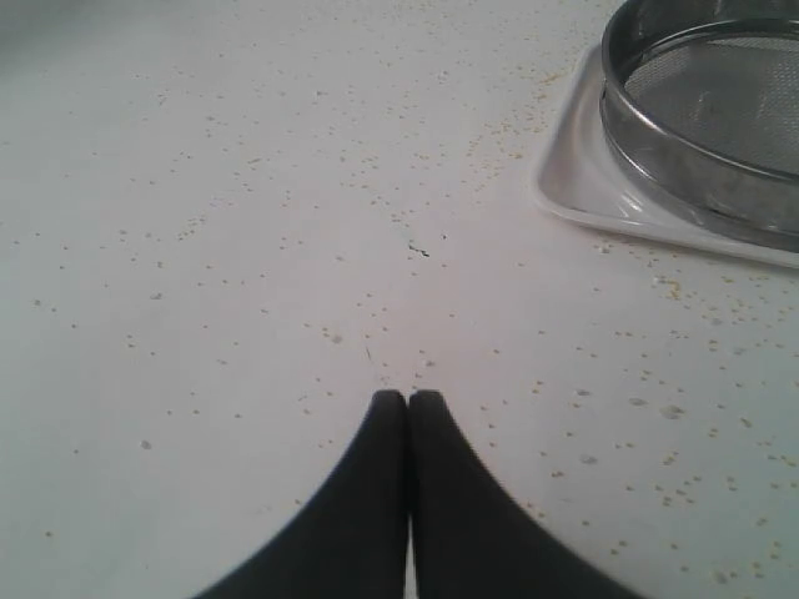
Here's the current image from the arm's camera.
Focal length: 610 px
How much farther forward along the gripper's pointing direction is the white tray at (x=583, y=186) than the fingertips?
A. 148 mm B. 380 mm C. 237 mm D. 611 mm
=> C
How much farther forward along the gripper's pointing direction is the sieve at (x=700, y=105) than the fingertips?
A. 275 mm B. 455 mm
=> A
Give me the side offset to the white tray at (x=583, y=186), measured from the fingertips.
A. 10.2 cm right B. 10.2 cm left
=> A
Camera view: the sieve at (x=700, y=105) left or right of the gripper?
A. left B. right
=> B
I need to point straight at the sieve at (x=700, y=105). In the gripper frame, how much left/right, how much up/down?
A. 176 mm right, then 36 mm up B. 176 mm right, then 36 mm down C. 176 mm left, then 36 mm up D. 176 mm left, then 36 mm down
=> A
